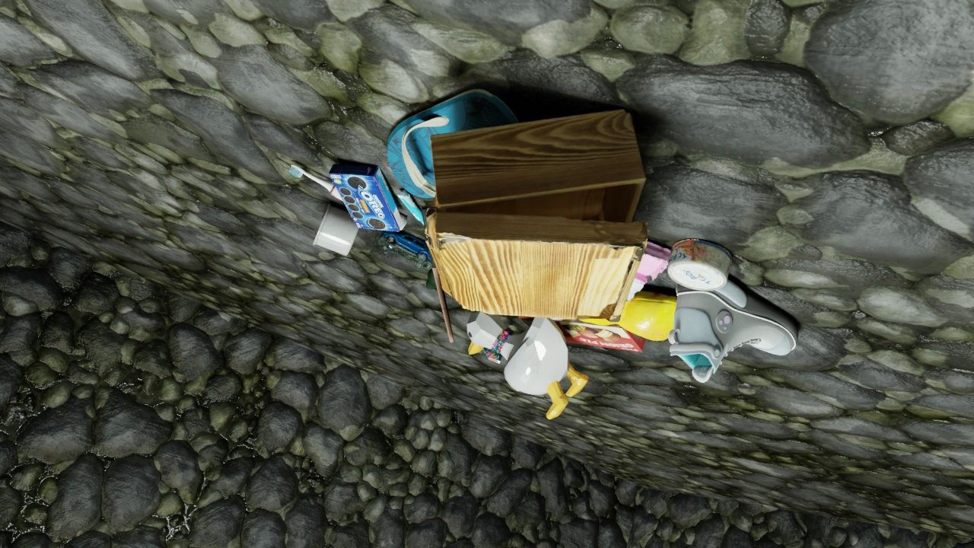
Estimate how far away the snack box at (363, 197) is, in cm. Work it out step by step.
Opposite edges: (348, 162), (383, 231)
Physical size across the view: about 12.9 cm
Apparent size = sqrt((383 - 348)^2 + (231 - 162)^2) = 77 px
Focal length: about 700 px
Distance from the camera = focal length * physical size / apparent size = 700 * 12.9 / 77 = 117.3 cm
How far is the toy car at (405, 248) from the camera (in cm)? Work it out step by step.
Opposite edges: (381, 234), (432, 259)
Physical size across the view: about 11.0 cm
Apparent size = sqrt((432 - 381)^2 + (259 - 234)^2) = 57 px
Distance from the camera = focal length * physical size / apparent size = 700 * 11.0 / 57 = 135.1 cm
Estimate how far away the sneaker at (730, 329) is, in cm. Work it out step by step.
Opposite edges: (669, 332), (798, 332)
Physical size across the view: about 20.6 cm
Apparent size = 798 - 669 = 129 px
Distance from the camera = focal length * physical size / apparent size = 700 * 20.6 / 129 = 111.8 cm
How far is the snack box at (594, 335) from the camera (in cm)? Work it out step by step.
Opposite edges: (561, 331), (644, 341)
Physical size across the view: about 16.7 cm
Apparent size = sqrt((644 - 561)^2 + (341 - 331)^2) = 84 px
Distance from the camera = focal length * physical size / apparent size = 700 * 16.7 / 84 = 139.2 cm
